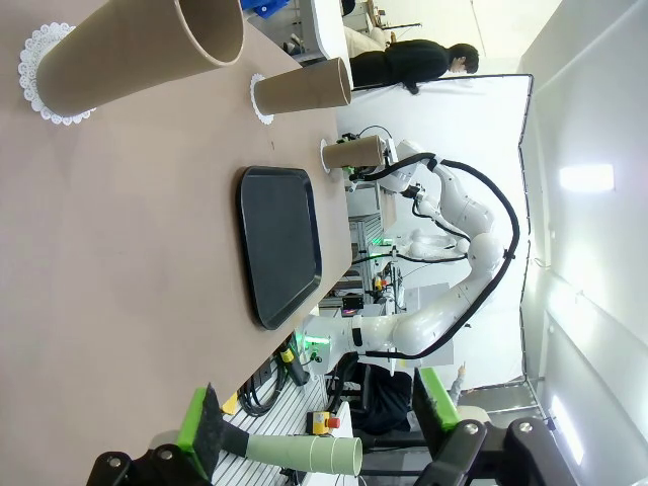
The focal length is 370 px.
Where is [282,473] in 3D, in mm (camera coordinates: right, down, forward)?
(-110, 614, 867)

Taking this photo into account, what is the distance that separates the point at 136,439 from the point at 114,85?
305 millimetres

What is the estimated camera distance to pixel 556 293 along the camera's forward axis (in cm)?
328.1

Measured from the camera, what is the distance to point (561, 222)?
3.100m

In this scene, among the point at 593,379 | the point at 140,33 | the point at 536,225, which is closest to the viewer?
the point at 140,33

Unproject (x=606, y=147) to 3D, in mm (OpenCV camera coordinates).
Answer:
(2106, -748, 2066)

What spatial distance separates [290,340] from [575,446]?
329.6 cm

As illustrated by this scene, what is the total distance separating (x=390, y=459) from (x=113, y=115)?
3688 mm

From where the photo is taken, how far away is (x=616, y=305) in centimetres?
209.7

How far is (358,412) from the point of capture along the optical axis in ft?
9.937

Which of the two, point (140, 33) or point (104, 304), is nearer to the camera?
point (140, 33)

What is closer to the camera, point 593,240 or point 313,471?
point 313,471

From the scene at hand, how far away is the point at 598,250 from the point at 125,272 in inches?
124.65

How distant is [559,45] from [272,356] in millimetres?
3447

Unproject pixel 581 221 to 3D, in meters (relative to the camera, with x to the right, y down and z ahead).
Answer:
(2.266, -0.236, 2.655)

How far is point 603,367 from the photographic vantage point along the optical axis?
2213mm

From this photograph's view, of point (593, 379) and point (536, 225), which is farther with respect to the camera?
point (536, 225)

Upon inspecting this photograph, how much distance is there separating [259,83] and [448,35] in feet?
13.258

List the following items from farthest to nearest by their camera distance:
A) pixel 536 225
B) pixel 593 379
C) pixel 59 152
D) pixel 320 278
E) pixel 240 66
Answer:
1. pixel 536 225
2. pixel 593 379
3. pixel 320 278
4. pixel 240 66
5. pixel 59 152

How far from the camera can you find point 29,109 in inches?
7.95

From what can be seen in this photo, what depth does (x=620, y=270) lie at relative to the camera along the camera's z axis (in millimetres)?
2046

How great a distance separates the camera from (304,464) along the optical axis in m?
0.674

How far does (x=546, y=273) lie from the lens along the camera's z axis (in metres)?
3.567
